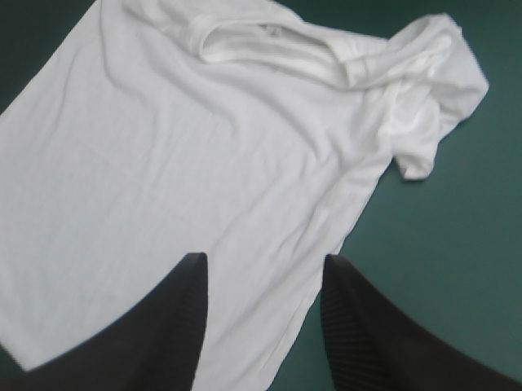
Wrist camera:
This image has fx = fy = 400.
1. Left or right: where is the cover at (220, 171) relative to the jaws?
left
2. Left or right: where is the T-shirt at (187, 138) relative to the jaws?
left
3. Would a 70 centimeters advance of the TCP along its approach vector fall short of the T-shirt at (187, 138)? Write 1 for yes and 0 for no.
0
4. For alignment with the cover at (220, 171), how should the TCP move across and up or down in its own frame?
left: 4.3 centimeters; down: 7.0 centimeters
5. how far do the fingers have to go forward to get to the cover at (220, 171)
approx. 29.1 centimeters
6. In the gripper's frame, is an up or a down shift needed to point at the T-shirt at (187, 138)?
down
